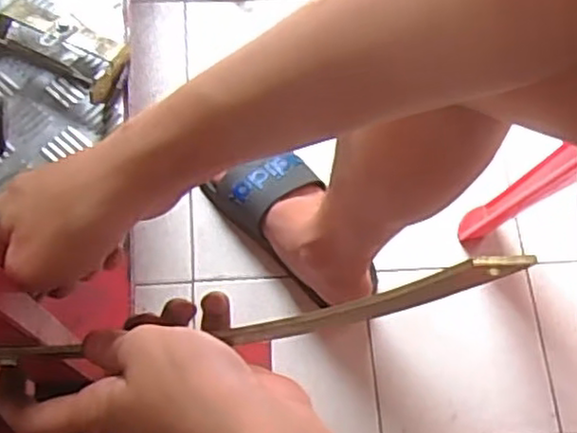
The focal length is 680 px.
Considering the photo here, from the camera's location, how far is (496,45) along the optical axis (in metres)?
0.275

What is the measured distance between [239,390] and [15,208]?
0.450 feet

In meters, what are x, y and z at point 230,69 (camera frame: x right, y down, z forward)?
(-0.024, -0.062, 0.289)

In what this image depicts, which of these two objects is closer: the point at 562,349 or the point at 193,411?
the point at 193,411

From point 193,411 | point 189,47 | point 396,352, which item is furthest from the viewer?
point 189,47

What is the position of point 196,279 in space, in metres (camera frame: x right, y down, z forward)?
(-0.106, 0.072, 0.782)

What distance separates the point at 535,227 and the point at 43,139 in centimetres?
57.0

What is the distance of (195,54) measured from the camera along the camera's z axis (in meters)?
0.922

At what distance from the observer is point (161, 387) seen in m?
0.274

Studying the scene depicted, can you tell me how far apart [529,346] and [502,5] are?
58.9 cm

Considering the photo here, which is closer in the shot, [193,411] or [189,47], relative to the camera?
[193,411]

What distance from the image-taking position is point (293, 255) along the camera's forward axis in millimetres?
715

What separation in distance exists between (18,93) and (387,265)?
0.446 metres

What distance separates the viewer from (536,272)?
0.818 meters

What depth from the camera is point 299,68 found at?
11.08 inches

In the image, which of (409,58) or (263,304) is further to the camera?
(263,304)

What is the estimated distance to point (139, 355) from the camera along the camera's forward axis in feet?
0.933

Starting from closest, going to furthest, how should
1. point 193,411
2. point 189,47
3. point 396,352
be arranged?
point 193,411 → point 396,352 → point 189,47

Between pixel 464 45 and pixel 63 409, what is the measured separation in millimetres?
239

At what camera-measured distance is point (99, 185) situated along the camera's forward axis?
0.968 ft

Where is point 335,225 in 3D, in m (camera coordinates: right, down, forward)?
(0.043, 0.008, 0.619)

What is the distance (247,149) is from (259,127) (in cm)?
1.3

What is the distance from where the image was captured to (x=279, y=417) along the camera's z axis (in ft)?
0.879
